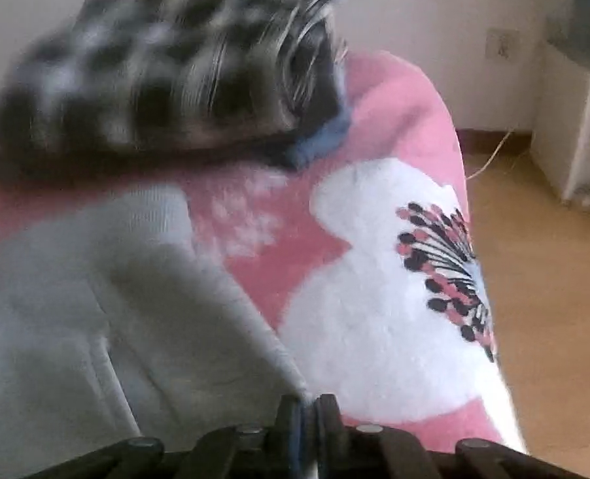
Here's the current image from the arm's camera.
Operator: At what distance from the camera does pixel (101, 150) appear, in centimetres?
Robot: 30.5
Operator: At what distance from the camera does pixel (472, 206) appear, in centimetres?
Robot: 110.7
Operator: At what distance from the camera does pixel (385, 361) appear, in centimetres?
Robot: 20.2
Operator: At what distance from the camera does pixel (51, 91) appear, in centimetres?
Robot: 30.0
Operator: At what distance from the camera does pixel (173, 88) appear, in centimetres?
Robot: 28.9
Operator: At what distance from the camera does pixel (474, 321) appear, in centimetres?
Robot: 22.6
